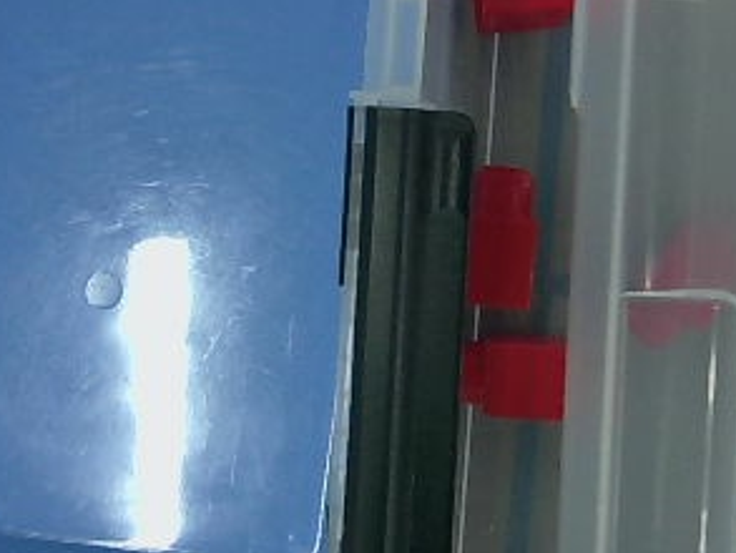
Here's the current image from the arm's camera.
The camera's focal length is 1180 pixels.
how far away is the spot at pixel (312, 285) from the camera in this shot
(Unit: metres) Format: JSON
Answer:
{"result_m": 0.50}
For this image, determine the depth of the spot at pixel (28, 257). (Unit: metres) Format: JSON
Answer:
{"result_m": 0.51}
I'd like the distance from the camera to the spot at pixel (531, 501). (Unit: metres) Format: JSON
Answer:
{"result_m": 0.50}
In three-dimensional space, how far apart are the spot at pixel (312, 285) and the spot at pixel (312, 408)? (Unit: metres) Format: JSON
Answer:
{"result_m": 0.05}
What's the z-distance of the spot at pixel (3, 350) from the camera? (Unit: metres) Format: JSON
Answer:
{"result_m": 0.51}
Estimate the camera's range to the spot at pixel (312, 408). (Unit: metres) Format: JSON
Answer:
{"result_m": 0.51}
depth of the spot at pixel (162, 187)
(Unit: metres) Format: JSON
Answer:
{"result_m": 0.50}
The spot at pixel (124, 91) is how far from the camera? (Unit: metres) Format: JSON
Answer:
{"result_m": 0.50}
